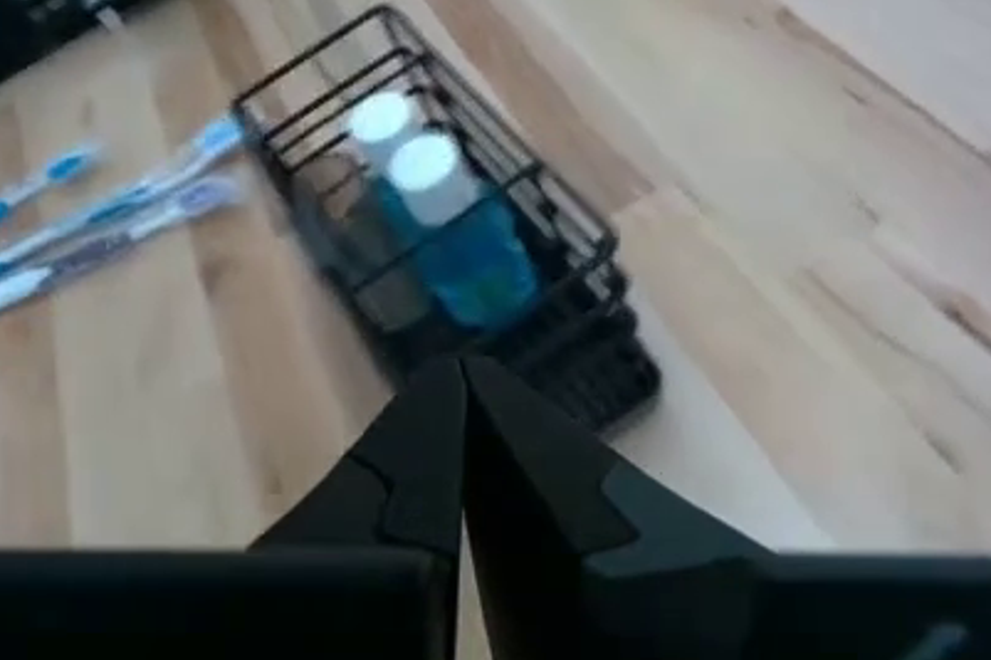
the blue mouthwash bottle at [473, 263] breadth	0.03 m
